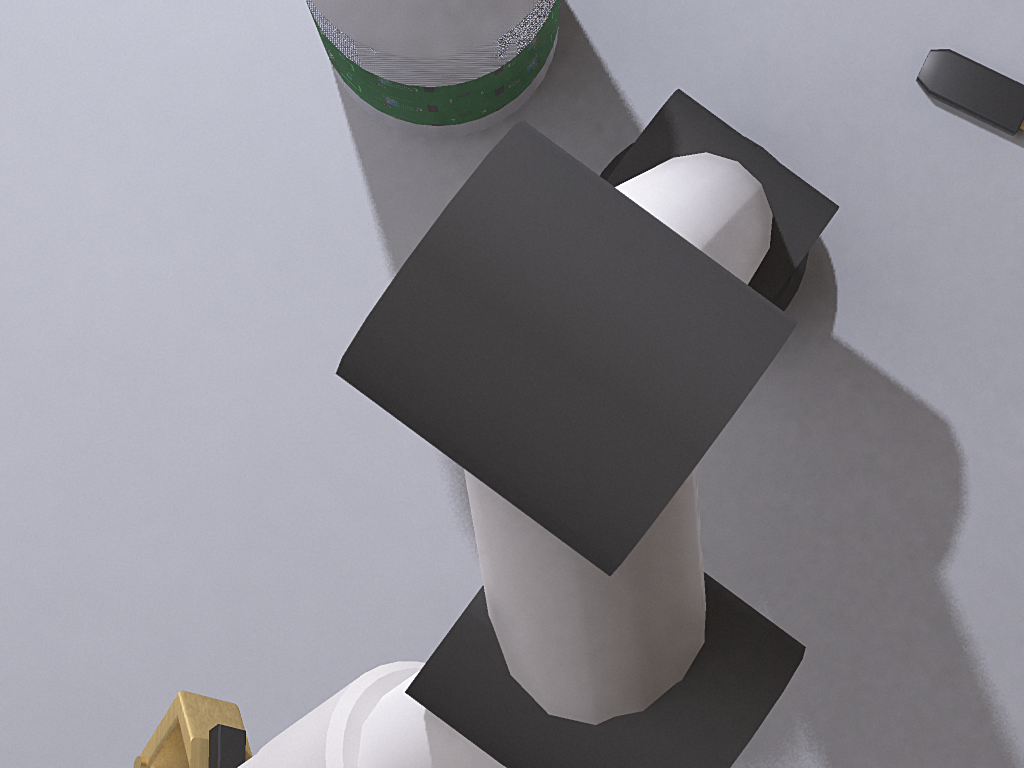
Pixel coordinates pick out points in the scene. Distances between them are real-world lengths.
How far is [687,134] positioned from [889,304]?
6.33 inches

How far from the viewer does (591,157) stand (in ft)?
4.651

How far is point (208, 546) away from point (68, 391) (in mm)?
78

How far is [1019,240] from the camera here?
1416mm

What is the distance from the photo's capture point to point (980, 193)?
55.77 inches

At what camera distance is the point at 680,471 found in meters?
0.736

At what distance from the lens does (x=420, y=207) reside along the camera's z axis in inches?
55.79

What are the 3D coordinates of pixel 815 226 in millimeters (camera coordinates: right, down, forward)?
(102, -53, 1286)

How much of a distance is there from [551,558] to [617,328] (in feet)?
0.245

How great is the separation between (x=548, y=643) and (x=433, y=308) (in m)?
0.115

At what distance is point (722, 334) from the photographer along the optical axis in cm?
74.3

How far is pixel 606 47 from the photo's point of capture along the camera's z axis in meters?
1.419

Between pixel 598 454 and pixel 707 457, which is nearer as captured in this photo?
pixel 598 454

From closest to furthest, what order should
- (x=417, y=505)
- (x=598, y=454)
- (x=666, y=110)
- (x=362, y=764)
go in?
(x=598, y=454) → (x=362, y=764) → (x=666, y=110) → (x=417, y=505)

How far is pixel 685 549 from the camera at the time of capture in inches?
32.08

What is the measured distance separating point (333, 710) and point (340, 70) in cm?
45.6

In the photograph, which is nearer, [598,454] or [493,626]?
[598,454]

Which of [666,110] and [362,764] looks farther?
[666,110]

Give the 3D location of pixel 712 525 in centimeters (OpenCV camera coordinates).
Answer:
(7.4, 5.2, 141.1)

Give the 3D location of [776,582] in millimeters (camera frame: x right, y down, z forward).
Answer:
(98, 73, 1410)

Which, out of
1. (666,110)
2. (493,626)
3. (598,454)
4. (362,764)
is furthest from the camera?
(666,110)

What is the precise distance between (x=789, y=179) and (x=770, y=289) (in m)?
0.042

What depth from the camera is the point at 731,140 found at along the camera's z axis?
1296 millimetres
